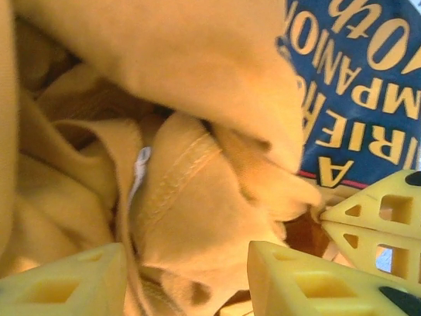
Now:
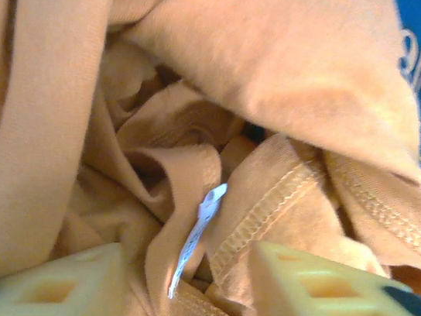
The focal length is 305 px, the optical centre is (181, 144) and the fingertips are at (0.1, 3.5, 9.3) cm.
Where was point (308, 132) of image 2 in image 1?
[186, 101]
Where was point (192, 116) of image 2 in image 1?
[105, 96]
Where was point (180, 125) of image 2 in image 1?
[96, 103]
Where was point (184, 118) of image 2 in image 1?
[98, 97]
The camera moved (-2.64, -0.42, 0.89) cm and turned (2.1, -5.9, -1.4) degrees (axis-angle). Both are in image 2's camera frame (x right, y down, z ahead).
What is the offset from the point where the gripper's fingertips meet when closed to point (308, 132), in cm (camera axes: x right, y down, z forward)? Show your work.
In image 1: (186, 101)
Lens distortion: small
Corrected for the turn = (186, 101) rotated by (-2.1, 5.9, 1.4) degrees = (218, 113)
Disparity in x = 218 - 308 = -90 px
Pixels from centre = 218 - 181 = 37 px
Depth = (focal length * move right - pixels from centre * move ahead) / disparity = (305 * (-2.64) - 37 * 0.89) / (-90) = (-805.2 - 32.93) / (-90) = -838.13 / (-90) = 9.3 cm
Right of the camera = (x - centre x) * depth / focal length = (308 - 181) * 9.3 / 305 = 3.9 cm
Down from the camera = (y - centre y) * depth / focal length = (132 - 144) * 9.3 / 305 = -0.4 cm
Offset = (right, down, depth) - fingertips = (3.9, -0.4, 9.3) - (0.1, 3.5, 9.3) = (3.8, -3.9, 0.0) cm
If I closed now, would that point be between the fingertips? no
